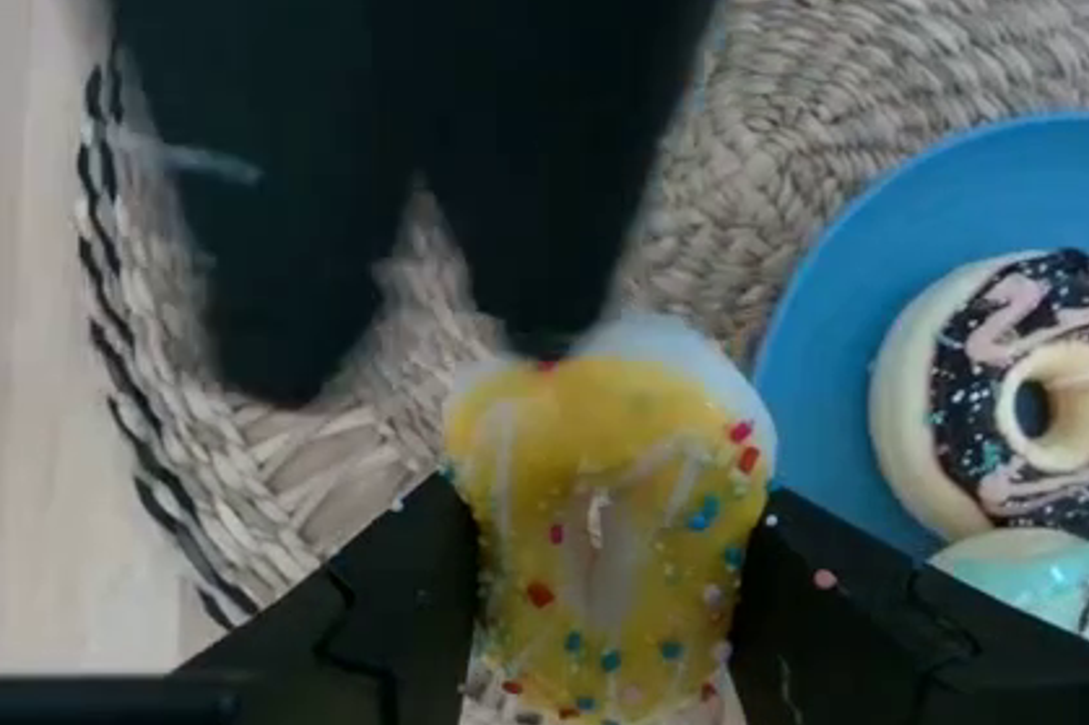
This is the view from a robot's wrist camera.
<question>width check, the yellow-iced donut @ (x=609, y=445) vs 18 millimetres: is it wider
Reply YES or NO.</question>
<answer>YES.</answer>
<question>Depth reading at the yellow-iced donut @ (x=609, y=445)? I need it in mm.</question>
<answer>85</answer>
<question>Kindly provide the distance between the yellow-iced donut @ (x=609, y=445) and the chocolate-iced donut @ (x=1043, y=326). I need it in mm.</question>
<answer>170</answer>
